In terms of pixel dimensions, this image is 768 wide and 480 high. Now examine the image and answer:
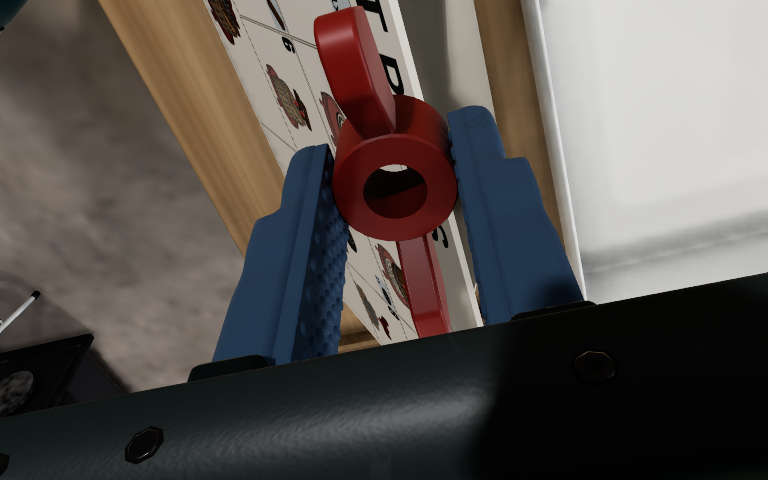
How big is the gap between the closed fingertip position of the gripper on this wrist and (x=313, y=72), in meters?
0.154

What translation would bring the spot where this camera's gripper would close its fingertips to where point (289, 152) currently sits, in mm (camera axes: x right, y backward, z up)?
(-76, -293, 46)

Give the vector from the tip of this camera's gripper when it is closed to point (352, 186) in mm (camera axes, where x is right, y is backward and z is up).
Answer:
(-10, 16, -8)

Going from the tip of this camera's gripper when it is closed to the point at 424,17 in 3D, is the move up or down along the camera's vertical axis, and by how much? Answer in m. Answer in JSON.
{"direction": "up", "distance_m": 0.148}

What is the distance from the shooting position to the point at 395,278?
359mm

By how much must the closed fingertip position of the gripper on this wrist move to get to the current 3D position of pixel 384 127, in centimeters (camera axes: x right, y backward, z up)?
(-0.3, 2.8, 0.3)

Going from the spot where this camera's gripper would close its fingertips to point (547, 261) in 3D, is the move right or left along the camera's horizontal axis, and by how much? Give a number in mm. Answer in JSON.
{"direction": "right", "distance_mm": 22}

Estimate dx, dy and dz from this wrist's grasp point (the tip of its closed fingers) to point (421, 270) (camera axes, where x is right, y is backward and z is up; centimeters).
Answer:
(0.6, 0.7, -2.8)

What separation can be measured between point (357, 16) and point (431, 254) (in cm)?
6.3

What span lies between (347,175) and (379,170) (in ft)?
0.081

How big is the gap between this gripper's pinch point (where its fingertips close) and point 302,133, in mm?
235

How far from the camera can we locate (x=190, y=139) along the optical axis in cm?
50.6

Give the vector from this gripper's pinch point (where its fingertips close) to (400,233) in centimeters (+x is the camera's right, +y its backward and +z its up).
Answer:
(0.1, 0.8, -1.9)

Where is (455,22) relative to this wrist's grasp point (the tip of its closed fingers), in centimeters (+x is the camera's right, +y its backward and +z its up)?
(5.1, -29.1, 14.5)

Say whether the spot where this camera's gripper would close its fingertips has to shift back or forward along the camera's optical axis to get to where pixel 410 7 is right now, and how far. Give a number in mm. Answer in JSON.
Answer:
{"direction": "forward", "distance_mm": 284}

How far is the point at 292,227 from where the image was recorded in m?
0.118

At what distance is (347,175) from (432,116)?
0.087 ft

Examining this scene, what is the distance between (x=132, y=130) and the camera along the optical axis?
138.2 centimetres

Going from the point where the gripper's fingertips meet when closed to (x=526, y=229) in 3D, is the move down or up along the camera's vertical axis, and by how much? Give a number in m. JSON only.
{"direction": "down", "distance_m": 0.019}

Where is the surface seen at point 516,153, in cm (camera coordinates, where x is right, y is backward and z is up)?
(11.8, -51.4, 7.7)
